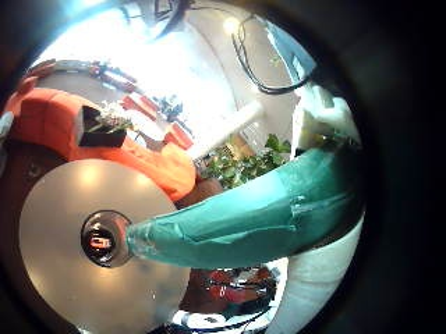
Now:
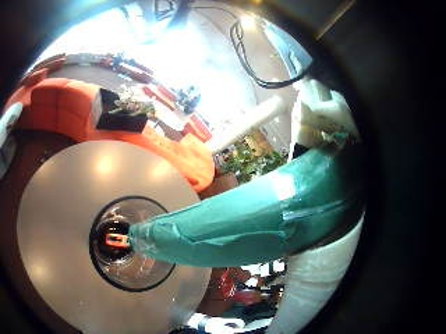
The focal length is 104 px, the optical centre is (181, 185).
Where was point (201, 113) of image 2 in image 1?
[183, 121]
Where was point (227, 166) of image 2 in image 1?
[209, 171]
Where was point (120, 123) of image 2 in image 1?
[100, 140]
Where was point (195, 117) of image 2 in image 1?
[177, 126]
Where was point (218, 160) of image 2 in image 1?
[199, 166]
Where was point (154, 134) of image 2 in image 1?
[134, 146]
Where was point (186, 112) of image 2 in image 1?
[168, 120]
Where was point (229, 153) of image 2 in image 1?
[210, 159]
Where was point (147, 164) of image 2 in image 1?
[124, 179]
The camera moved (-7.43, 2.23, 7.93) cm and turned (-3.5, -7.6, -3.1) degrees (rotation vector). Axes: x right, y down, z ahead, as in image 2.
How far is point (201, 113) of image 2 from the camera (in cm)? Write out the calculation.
In image 1: (183, 121)
Lens distortion: too large to triangulate
Estimated depth ≈ 392.7 cm
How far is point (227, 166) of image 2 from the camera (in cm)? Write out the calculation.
In image 1: (209, 171)
Lens distortion: small
With the camera's turn undone = (209, 171) rotated by (3.5, 7.6, 3.1) degrees = (226, 166)
Disparity in x = 226 − 227 = -1 px, too small to triangulate
Estimated depth ≈ 296.2 cm
